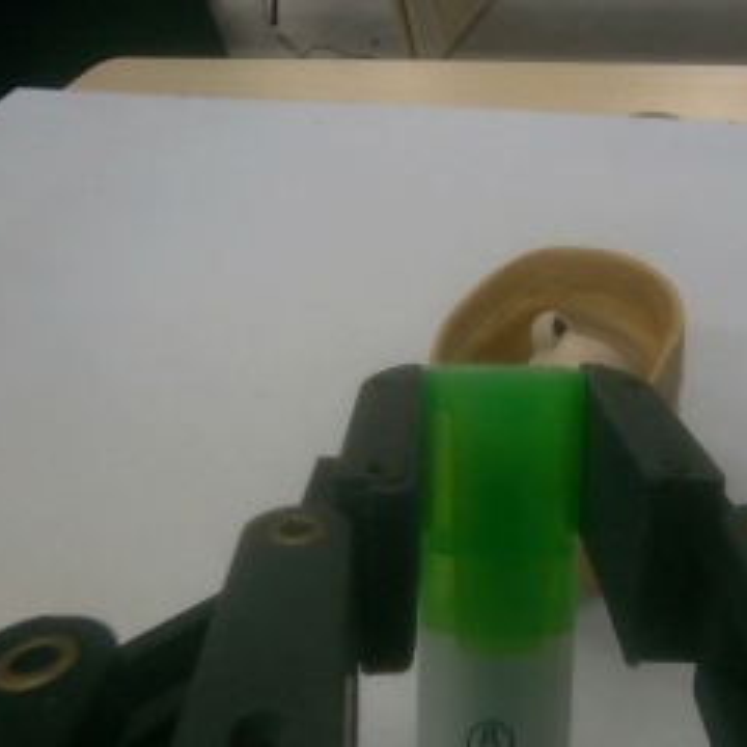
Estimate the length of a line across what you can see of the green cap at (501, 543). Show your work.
True size ~ 3.9 cm
Edges: (500, 652), (504, 369)
Size in the image = sqrt((504 - 500)**2 + (652 - 369)**2) = 283 px
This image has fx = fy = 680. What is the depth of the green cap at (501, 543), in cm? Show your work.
Depth = focal length * true size / size in the image = 680 * 3.9 / 283 = 9.4 cm
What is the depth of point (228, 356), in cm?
33.0
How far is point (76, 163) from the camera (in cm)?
48.9
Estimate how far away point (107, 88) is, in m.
0.603
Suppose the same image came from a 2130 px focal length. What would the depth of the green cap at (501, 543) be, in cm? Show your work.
Depth = focal length * true size / size in the image = 2130 * 3.9 / 283 = 29.4 cm
